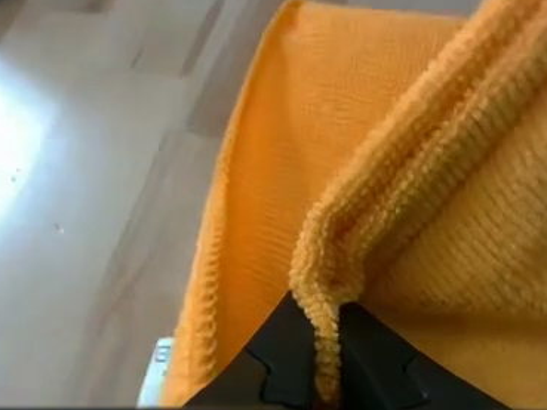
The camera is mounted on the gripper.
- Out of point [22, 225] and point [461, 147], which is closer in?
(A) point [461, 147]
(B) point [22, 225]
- (A) point [461, 147]
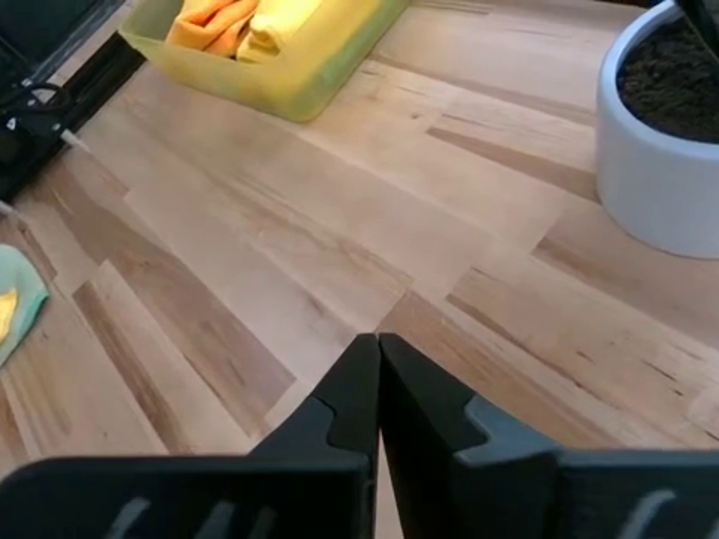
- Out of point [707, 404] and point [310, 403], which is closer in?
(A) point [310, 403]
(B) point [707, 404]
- (A) point [310, 403]
